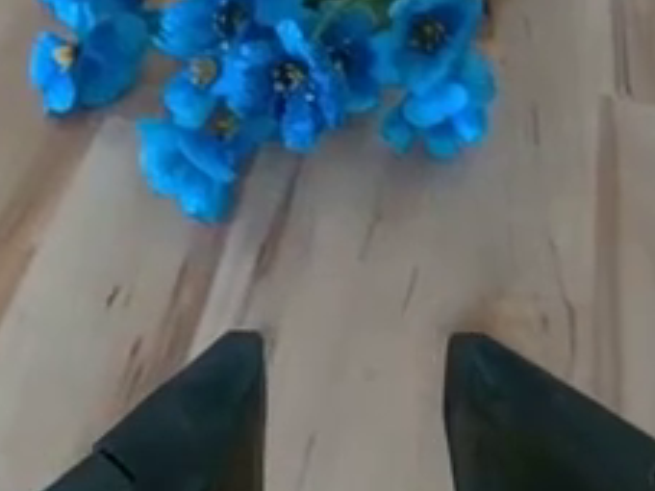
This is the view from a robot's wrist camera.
### I need the depth offset of the surface at (x=578, y=30) relative to the surface at (x=390, y=382), please. Round it. Say it as you would aloud.
three inches

### Please report the distance between the lens and the surface at (x=272, y=4). Round it. Say it as you would aloud.
nine inches

### Give the depth of the surface at (x=310, y=264) relative to the camera. Round it. Say it as you would aloud.
nine inches

### which of the surface at (x=321, y=64) and the surface at (x=38, y=99) does the camera see from farther away
the surface at (x=38, y=99)

### Q: distance between the surface at (x=321, y=64) and the surface at (x=578, y=30)? Round it. Say it as you would aloud.
four inches

